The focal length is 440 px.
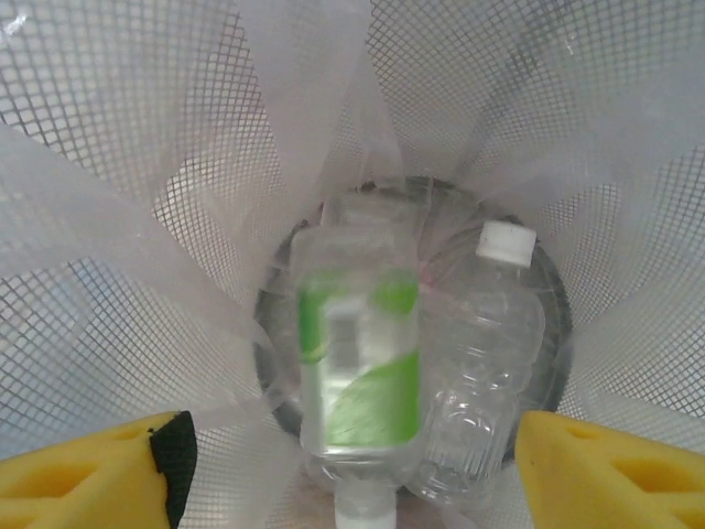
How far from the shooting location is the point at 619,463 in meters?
0.069

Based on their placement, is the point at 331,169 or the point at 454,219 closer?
the point at 331,169

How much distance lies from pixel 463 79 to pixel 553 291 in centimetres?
18.2

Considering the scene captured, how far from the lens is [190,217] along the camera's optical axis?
0.174m

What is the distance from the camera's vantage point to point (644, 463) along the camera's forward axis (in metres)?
0.070

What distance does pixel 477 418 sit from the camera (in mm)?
296

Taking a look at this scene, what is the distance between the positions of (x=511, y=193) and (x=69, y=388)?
0.233 metres

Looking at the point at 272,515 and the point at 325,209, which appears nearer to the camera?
the point at 272,515

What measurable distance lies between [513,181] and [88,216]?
20.4cm

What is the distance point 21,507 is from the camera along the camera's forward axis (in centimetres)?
5.8

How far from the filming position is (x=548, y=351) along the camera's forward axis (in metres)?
0.294

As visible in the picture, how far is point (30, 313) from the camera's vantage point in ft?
0.392

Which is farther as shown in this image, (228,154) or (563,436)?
(228,154)

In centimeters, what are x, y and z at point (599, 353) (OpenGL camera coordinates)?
(14.3, -4.8, -24.8)

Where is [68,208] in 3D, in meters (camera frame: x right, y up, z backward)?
(-0.073, 0.016, -0.111)

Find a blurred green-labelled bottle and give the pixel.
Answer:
(358, 365)

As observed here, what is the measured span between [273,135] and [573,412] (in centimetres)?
24.9

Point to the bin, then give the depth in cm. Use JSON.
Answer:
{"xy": [110, 121], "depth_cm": 10.7}

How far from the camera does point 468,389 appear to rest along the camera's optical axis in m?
0.298

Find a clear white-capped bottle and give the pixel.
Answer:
(485, 386)
